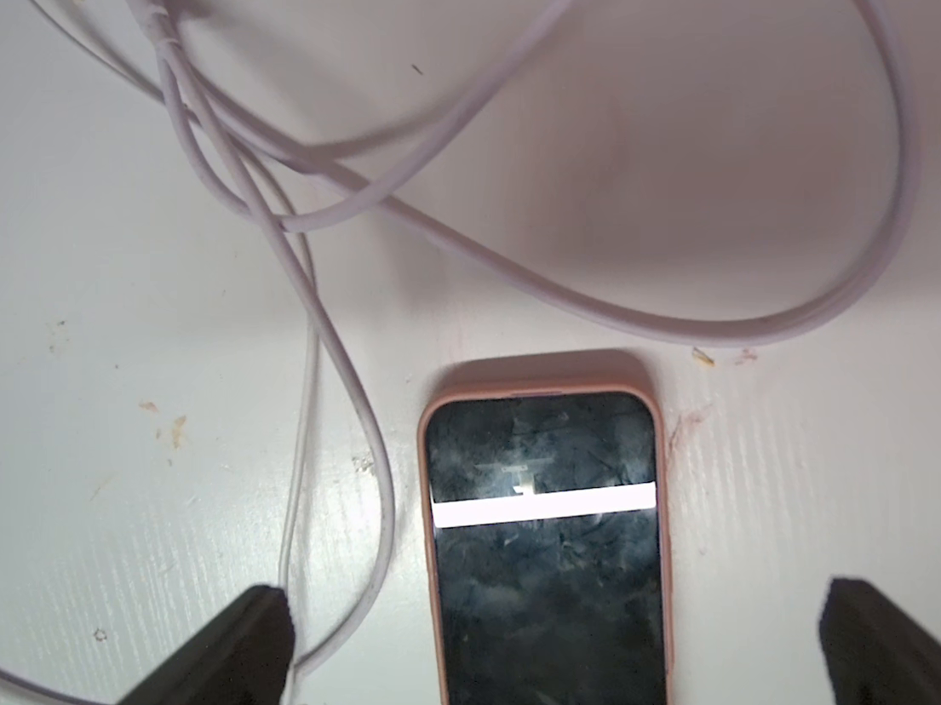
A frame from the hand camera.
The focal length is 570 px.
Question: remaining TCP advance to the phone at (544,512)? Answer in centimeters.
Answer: Roughly 7 centimeters ahead of the tips.

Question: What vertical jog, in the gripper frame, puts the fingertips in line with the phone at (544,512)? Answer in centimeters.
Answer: You'd move 5 centimeters down.

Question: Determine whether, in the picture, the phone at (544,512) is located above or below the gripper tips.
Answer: The phone at (544,512) appears above the gripper tips in the picture.

